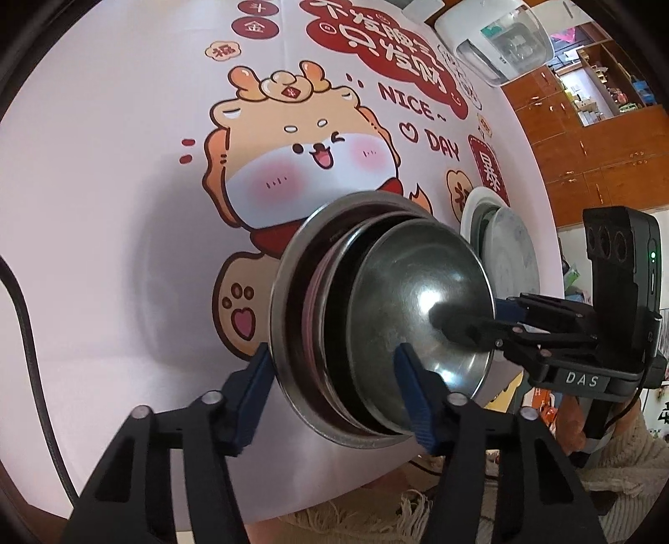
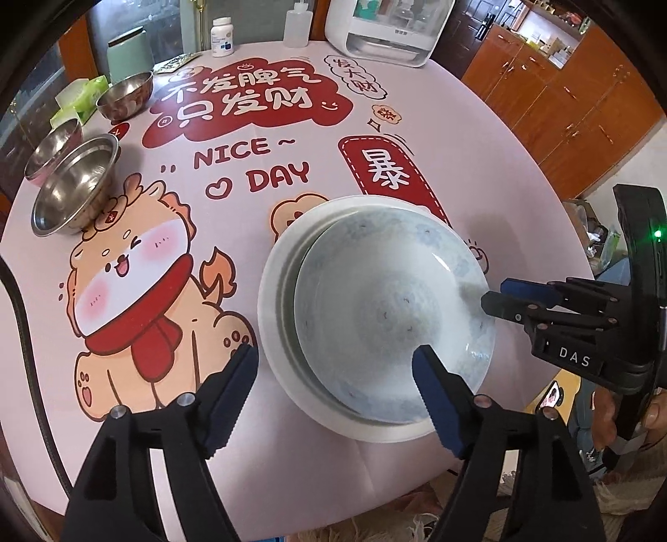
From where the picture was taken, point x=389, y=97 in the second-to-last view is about 239 mm away.
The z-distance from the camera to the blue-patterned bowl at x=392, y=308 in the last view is 212 mm.
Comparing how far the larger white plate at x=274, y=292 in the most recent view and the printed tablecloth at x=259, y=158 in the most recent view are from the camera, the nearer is the larger white plate.
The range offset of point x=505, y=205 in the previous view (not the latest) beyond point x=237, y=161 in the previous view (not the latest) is 152 mm.
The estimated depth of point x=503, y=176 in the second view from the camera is 356 mm.
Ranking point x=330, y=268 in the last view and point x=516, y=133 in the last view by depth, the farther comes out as point x=516, y=133 in the last view.
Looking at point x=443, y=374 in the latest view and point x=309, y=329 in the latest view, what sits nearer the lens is point x=443, y=374 in the latest view.
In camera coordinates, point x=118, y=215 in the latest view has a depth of 207 mm.
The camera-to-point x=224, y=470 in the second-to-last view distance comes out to 49 mm.
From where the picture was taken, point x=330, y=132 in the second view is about 299 mm away.
